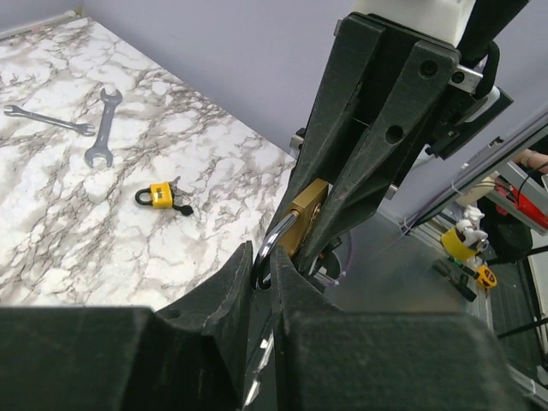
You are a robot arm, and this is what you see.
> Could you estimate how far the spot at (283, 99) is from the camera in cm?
84.2 cm
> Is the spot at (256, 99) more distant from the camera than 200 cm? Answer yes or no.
no
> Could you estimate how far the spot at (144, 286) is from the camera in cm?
54.3 cm
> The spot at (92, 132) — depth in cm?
66.4 cm
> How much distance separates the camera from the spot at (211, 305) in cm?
8.1 cm
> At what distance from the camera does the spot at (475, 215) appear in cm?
105.8 cm
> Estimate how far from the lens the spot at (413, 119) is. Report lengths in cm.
16.3 cm
